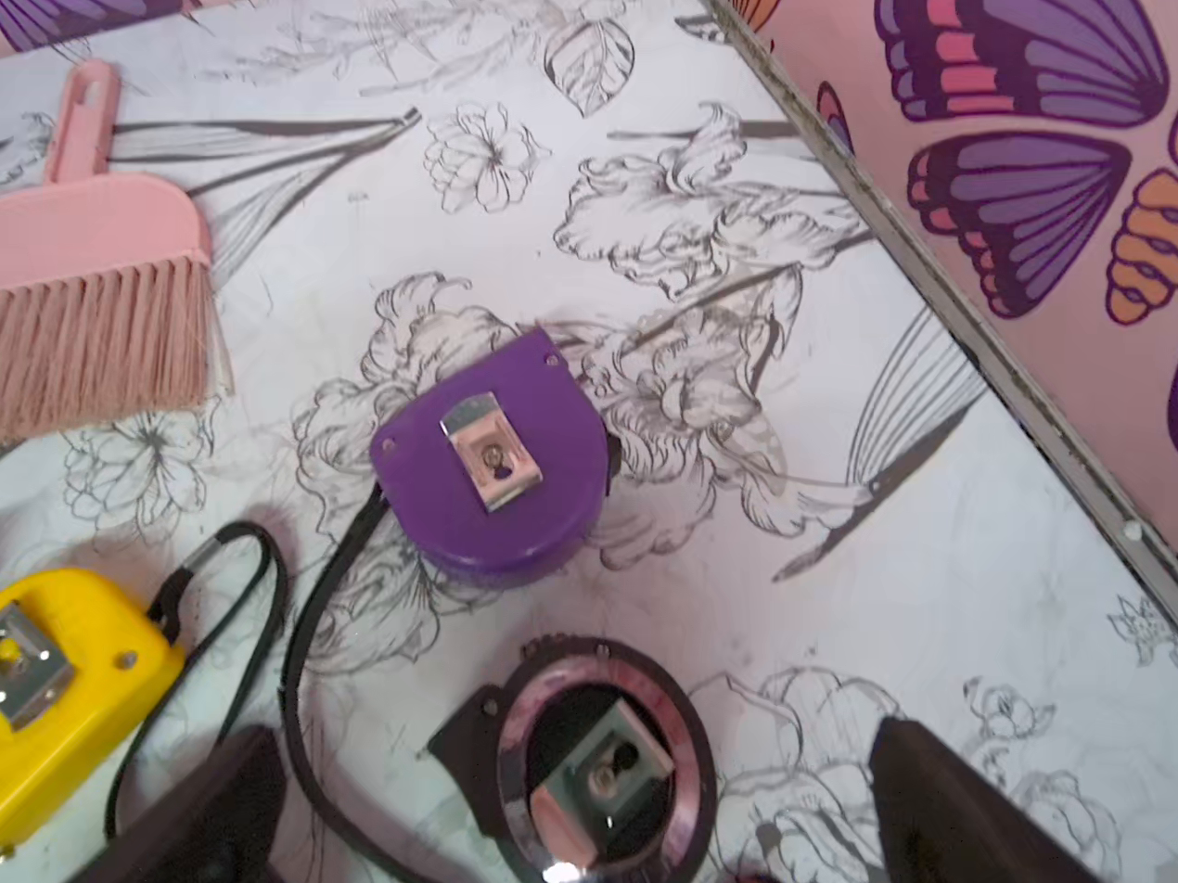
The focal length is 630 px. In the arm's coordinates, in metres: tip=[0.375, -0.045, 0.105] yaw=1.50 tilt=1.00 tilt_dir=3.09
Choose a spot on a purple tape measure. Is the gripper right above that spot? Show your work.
Purple tape measure: pixel (495, 459)
Spot straight below the gripper: (584, 777)
Error right in the image ~ -0.026 m
Error up in the image ~ 0.076 m
Image right, in the arm's axes = (cos(yaw), sin(yaw)) = (cos(1.50), sin(1.50)) = (0.071, 0.997)
Image up, in the arm's axes = (-sin(yaw), cos(yaw)) = (-0.997, 0.071)
Move = error right * image right + error up * image up = -0.026 * (0.071, 0.997) + 0.076 * (-0.997, 0.071) = (-0.078, -0.021) m
Goal = tip + move = (0.375, -0.045) + (-0.078, -0.021) = (0.297, -0.066) m
Length of the move = sqrt((-0.078)**2 + (-0.021)**2) = 0.081 m
Lined up (within 0.02 m)? 0.081 >= 0.02, so no
